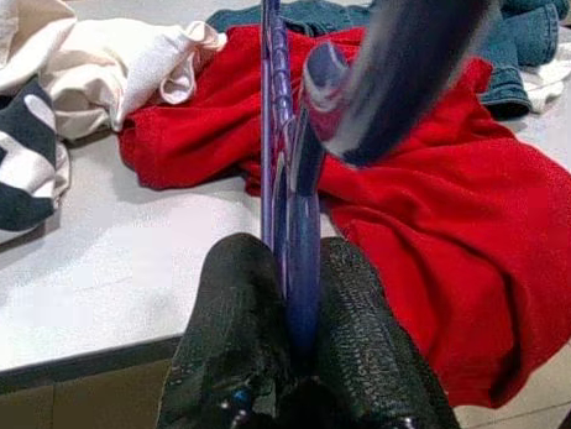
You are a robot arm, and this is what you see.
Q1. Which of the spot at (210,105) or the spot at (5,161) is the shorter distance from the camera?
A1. The spot at (5,161).

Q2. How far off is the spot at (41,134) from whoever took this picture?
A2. Around 29.4 centimetres.

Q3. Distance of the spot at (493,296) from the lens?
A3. Around 22.2 centimetres.

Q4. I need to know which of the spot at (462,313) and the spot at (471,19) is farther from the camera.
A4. The spot at (462,313).

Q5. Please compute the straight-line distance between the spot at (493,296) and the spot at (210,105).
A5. Around 22.5 centimetres.

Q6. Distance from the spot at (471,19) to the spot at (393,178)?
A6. Around 24.9 centimetres.

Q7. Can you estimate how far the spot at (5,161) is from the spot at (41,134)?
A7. Around 3.2 centimetres.

